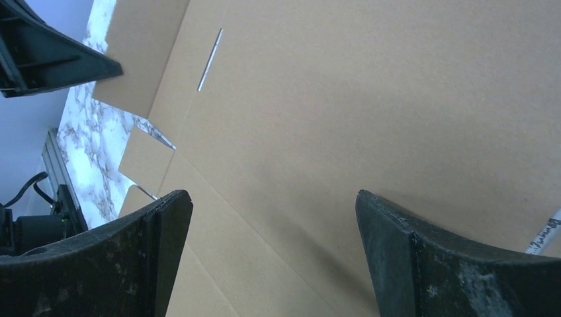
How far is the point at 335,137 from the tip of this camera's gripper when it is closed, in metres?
0.05

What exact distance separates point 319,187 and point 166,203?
9.0 centimetres

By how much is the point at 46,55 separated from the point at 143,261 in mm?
272

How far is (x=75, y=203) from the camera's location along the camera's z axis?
0.46 meters

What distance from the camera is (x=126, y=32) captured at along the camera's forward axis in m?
0.29

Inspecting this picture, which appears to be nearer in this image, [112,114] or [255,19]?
[255,19]

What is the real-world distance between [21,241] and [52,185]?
7.55 inches

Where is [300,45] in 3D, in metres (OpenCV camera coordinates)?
(0.013, -0.079, 0.196)

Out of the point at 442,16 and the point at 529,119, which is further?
the point at 442,16

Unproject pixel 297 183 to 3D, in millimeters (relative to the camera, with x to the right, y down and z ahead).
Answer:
(10, 15, 186)

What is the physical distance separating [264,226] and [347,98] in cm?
10.2

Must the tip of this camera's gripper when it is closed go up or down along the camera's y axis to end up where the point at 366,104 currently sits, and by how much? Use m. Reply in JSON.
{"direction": "up", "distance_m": 0.050}

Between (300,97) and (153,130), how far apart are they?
19.9 centimetres

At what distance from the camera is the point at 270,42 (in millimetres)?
215

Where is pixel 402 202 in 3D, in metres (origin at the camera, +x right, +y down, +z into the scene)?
(0.060, 0.021, 0.144)

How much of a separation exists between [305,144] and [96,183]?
0.37 m

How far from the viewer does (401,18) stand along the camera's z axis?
0.504 feet

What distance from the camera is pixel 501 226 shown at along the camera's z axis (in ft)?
0.39

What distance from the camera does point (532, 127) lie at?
4.53 inches

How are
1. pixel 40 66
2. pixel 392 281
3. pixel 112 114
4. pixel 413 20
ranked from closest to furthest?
pixel 392 281 → pixel 413 20 → pixel 40 66 → pixel 112 114

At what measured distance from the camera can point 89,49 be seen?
0.28 m

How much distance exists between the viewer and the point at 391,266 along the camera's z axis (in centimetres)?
10.1

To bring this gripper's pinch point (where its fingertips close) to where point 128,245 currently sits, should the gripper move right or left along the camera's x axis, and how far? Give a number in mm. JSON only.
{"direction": "left", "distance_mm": 43}

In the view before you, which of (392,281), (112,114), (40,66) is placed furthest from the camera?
(112,114)

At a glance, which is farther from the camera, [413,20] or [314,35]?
[314,35]

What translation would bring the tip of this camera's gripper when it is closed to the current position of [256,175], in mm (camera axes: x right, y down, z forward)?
(-14, -8, 61)

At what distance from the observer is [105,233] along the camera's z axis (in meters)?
0.09
